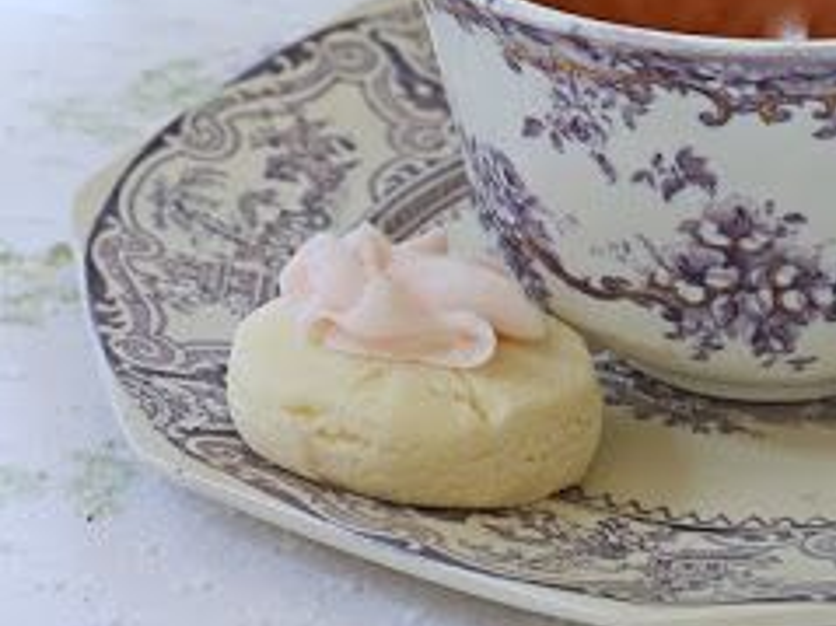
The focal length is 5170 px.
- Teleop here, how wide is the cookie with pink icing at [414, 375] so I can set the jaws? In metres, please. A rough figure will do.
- Approximately 0.04 metres
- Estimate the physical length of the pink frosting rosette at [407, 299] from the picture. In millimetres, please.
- Approximately 31 millimetres
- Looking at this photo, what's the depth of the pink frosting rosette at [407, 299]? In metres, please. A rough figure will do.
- Approximately 0.60 metres
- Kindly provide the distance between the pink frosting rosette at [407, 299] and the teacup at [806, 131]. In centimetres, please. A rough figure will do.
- Approximately 5 centimetres
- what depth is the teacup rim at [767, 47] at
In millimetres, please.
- Approximately 592 millimetres
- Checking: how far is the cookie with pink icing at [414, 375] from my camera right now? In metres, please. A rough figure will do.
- Approximately 0.60 metres
